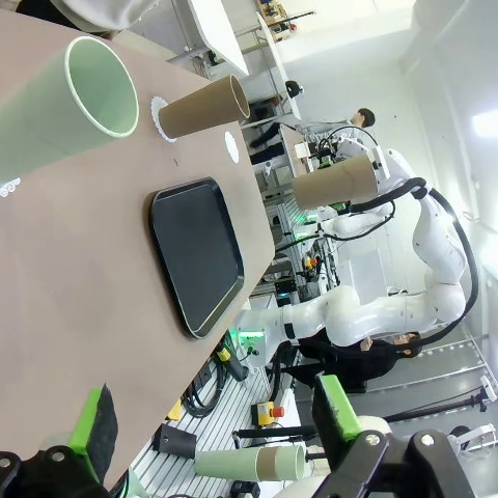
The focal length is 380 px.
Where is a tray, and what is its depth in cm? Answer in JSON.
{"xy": [190, 222], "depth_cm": 70.5}
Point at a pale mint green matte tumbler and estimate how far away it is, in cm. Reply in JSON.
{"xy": [77, 106], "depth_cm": 22.9}
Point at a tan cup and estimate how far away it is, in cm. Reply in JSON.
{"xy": [218, 104], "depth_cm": 61.9}
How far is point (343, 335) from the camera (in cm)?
102.6
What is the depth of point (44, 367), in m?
0.343
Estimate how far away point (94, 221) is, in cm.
46.2
